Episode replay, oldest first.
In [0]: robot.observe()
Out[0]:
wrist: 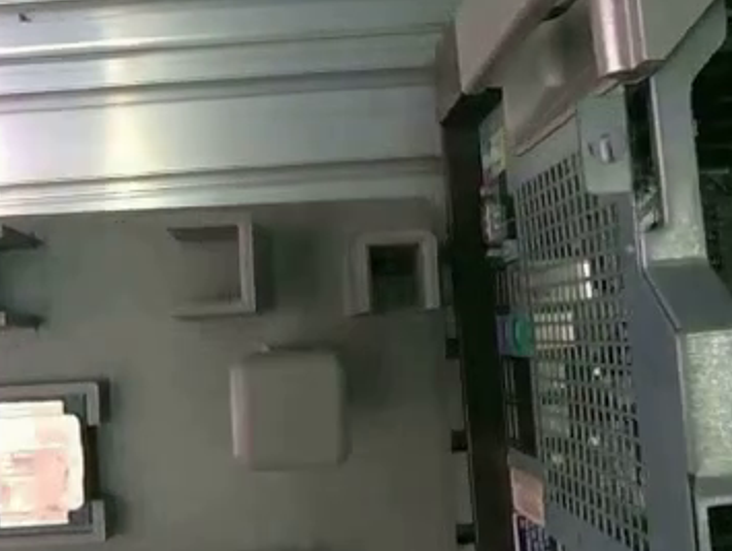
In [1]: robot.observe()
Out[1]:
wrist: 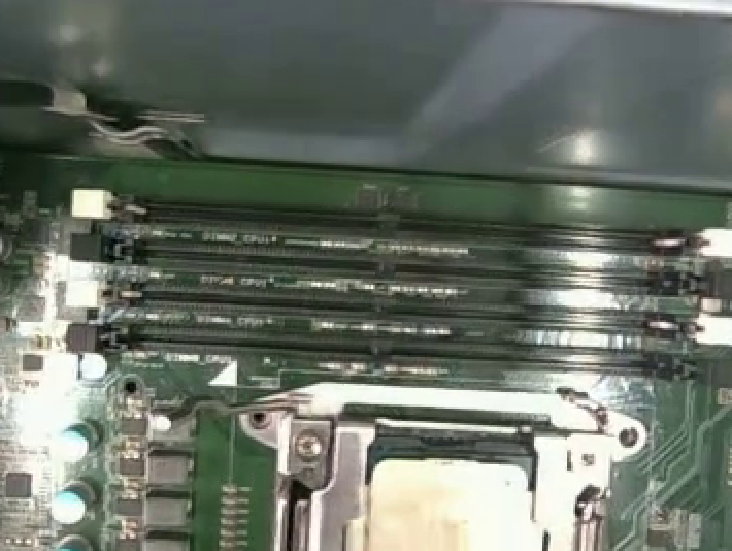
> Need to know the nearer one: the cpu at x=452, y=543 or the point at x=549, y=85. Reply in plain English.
The point at x=549, y=85 is closer to the camera.
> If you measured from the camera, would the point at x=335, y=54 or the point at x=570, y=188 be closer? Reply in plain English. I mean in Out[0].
The point at x=570, y=188 is nearer.
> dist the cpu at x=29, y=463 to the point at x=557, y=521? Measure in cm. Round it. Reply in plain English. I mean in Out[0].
Looks like 20 cm.
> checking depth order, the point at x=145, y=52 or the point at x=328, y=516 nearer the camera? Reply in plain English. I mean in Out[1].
The point at x=145, y=52 is in front.
